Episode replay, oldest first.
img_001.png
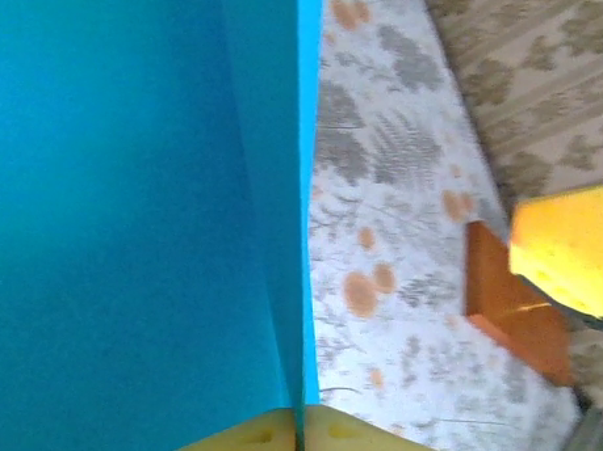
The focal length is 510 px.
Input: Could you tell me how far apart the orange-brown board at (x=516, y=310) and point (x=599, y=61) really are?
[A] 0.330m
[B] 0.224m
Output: [A] 0.330m
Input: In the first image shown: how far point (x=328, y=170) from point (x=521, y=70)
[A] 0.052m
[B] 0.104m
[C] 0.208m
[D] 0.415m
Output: [D] 0.415m
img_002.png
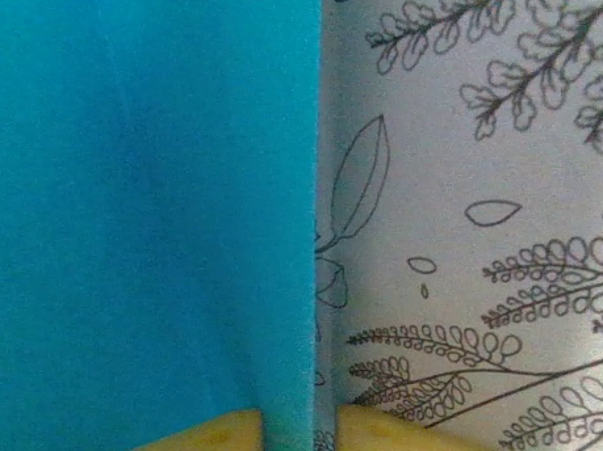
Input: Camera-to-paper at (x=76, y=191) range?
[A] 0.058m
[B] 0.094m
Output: [B] 0.094m
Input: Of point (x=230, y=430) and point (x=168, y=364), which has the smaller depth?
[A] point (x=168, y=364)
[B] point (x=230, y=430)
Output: [B] point (x=230, y=430)
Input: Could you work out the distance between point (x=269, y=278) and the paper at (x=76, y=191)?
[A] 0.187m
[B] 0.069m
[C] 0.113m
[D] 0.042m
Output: [D] 0.042m
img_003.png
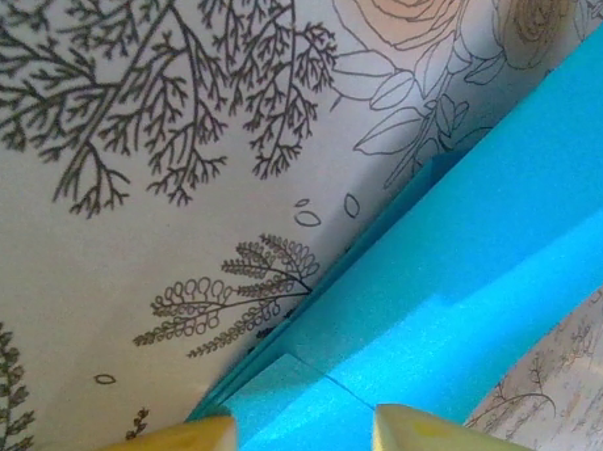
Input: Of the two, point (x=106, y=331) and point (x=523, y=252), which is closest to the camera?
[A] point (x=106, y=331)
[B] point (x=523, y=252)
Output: [A] point (x=106, y=331)
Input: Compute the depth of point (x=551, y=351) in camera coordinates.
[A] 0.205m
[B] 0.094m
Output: [A] 0.205m
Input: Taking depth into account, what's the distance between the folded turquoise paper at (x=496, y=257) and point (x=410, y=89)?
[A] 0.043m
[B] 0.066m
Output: [A] 0.043m
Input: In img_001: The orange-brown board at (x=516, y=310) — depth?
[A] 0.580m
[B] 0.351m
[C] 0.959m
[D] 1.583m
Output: [A] 0.580m
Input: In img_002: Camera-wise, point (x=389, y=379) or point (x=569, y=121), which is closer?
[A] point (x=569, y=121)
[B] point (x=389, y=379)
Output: [A] point (x=569, y=121)
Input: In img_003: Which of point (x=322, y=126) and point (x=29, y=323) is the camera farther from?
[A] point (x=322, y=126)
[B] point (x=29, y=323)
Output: [A] point (x=322, y=126)
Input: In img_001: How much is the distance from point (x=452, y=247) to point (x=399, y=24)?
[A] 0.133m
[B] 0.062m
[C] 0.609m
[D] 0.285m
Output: [D] 0.285m
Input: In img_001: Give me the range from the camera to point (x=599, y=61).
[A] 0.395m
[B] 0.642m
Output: [B] 0.642m
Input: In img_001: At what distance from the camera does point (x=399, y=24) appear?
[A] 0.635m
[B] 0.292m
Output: [A] 0.635m
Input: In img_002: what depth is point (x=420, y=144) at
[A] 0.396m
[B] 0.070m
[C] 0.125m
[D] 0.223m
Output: [B] 0.070m
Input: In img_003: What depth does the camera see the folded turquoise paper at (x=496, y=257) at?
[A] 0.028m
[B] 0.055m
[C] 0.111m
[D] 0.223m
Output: [C] 0.111m
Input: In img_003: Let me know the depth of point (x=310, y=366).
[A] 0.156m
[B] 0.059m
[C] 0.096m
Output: [C] 0.096m
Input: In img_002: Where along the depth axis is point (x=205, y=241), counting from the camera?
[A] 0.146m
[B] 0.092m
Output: [B] 0.092m
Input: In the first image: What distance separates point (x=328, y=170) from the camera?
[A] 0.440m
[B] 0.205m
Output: [A] 0.440m
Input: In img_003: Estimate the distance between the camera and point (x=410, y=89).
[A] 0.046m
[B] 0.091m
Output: [B] 0.091m
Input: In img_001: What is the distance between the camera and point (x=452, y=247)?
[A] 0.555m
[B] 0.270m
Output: [A] 0.555m
